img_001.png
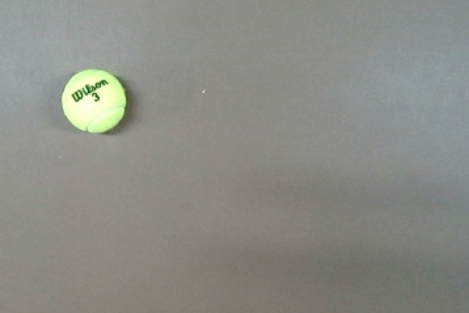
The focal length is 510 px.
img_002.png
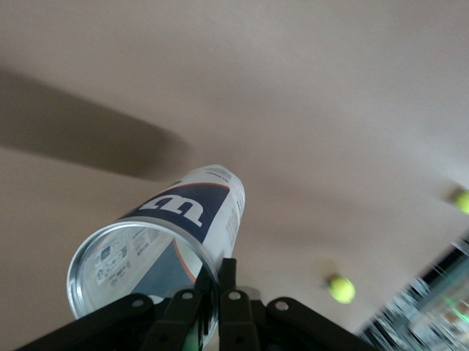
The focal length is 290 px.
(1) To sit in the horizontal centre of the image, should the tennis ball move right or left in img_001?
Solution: Right
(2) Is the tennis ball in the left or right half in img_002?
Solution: Right
